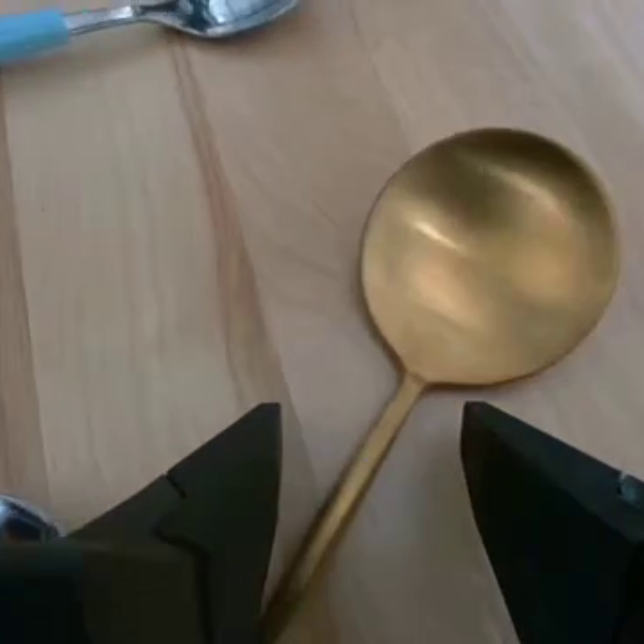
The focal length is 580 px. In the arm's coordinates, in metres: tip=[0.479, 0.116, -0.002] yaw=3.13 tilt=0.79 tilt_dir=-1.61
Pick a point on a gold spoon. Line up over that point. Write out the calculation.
Gold spoon: pixel (487, 260)
Spot straight below the gripper: (372, 422)
Error right in the image ≈ 0.024 m
Error up in the image ≈ 0.032 m
Image right, in the arm's axes = (cos(yaw), sin(yaw)) = (cos(3.13), sin(3.13)) = (-1.000, 0.012)
Image up, in the arm's axes = (-sin(yaw), cos(yaw)) = (-0.012, -1.000)
Move = error right × image right + error up × image up = 0.024 × (-1.000, 0.012) + 0.032 × (-0.012, -1.000) = (-0.024, -0.032) m
Target = tip + move = (0.479, 0.116) + (-0.024, -0.032) = (0.455, 0.084) m
Length of the move = √((-0.024)² + (-0.032)²) = 0.040 m
Lined up already (within 0.02 m)? 0.040 ≥ 0.02, so no
